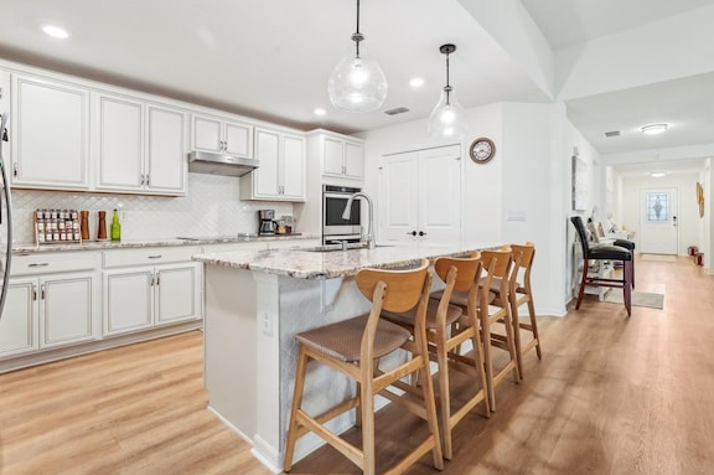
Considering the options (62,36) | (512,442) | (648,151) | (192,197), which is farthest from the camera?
(648,151)

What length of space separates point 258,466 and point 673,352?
10.4 ft

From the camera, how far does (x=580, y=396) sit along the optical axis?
6.99 ft

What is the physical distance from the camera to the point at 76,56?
2.87 meters

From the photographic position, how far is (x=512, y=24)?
2.76 m

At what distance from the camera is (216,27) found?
2.44m

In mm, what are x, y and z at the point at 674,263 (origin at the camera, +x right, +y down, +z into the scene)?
(7398, 598, 8100)

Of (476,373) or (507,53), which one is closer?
(476,373)

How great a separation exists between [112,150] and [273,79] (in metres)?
1.56

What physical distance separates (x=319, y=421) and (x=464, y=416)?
29.8 inches

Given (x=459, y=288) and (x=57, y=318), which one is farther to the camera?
(x=57, y=318)

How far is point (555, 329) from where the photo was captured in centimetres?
342

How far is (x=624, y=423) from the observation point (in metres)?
1.84

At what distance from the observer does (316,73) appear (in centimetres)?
320

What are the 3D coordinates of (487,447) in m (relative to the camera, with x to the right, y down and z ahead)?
(0.61, 0.98, 1.68)

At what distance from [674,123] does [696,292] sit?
2418 mm

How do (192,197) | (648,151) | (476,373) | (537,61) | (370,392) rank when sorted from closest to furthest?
(370,392) < (476,373) < (537,61) < (192,197) < (648,151)

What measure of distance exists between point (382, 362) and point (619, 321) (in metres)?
3.02

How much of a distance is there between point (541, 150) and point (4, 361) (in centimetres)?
501

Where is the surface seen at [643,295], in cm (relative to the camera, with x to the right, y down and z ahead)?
(393, 79, 480)

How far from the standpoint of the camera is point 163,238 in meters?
3.87

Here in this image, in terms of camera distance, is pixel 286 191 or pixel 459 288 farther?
pixel 286 191

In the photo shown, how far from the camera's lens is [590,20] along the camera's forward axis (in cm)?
316
